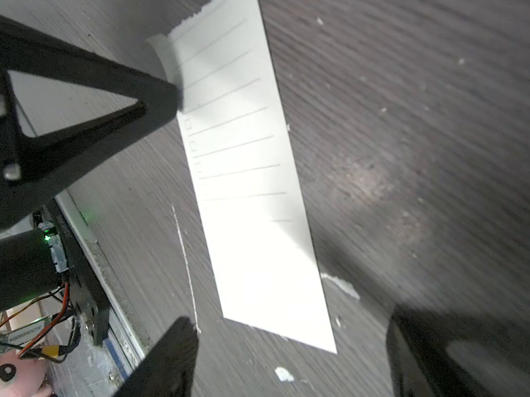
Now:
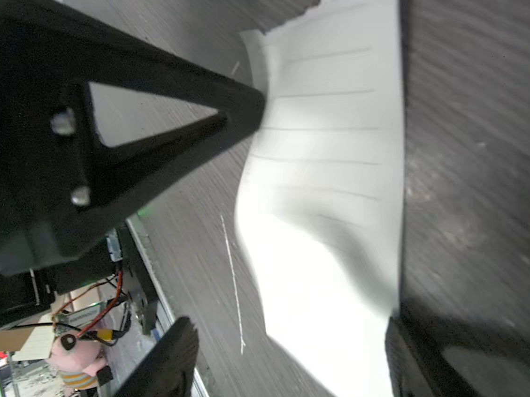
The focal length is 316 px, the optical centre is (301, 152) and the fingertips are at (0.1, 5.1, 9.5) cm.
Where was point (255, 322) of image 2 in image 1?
[210, 307]
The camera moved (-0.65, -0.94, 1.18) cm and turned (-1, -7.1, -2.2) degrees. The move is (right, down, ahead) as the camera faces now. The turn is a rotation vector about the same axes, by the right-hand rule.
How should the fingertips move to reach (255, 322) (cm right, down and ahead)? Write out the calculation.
Match in image 1: (210, 307)
Lens distortion: small
With the camera's turn undone = (210, 307) rotated by (1, 7.1, 2.2) degrees = (246, 293)
Parallax in y = 293 - 322 = -29 px
Pixels from centre = 293 - 152 = 141 px
Depth = (focal length * move down - pixels from centre * move ahead) / parallax = (316 * (-0.94) - 141 * 1.18) / (-29) = (-297.04 - 166.38) / (-29) = -463.42 / (-29) = 16.0 cm
Right of the camera ~ -2.3 cm
Down from the camera ~ 8.0 cm
Offset = (right, down, depth) - fingertips = (-2.3, 8.0, 16.0) - (0.1, 5.1, 9.5) = (-2.4, 2.9, 6.5) cm
Between the fingers? no
